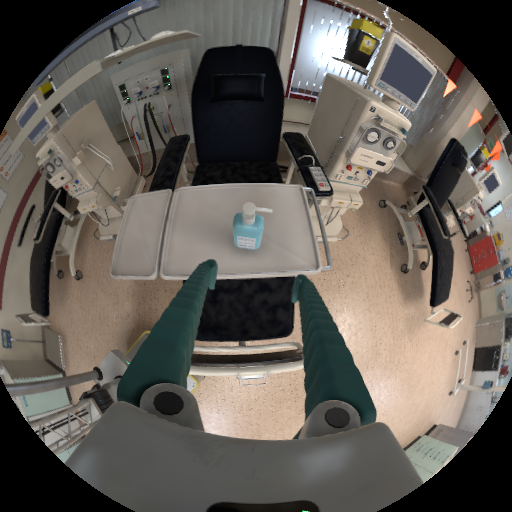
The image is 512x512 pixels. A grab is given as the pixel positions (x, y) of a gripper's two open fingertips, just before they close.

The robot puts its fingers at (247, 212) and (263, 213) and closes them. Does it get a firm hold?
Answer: No

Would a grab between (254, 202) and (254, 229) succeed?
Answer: Yes

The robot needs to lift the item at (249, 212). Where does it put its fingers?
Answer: [[238, 216], [273, 215]]

